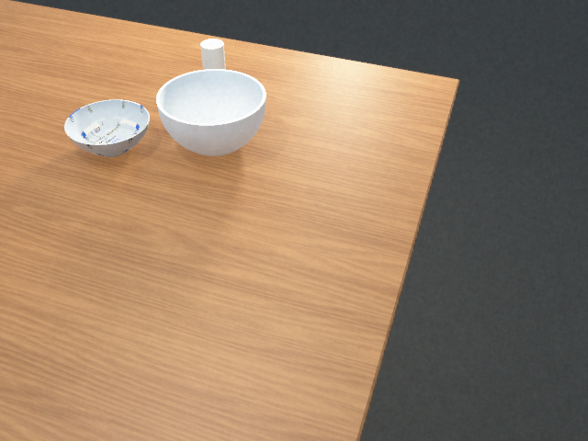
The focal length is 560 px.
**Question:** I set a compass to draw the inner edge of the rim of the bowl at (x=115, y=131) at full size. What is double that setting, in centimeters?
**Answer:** 9.5 centimeters

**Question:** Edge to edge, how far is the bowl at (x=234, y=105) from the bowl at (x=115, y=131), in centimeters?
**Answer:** 1.7 centimeters

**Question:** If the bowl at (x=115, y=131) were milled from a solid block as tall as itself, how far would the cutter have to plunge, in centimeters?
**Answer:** 2.9 centimeters

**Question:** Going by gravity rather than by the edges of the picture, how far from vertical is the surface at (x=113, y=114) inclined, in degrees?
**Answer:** 35 degrees

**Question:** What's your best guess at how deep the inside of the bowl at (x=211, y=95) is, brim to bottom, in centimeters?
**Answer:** 6.6 centimeters

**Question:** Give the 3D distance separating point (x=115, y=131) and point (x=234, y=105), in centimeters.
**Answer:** 15.3 centimeters

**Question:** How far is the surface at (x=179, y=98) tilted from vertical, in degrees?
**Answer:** 15 degrees

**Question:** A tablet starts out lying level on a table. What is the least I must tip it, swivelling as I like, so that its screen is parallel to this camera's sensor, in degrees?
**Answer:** 47 degrees

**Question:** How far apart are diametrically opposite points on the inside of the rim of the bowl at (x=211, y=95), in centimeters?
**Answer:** 12.0 centimeters

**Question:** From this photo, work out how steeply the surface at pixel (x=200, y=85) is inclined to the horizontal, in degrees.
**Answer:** 80 degrees

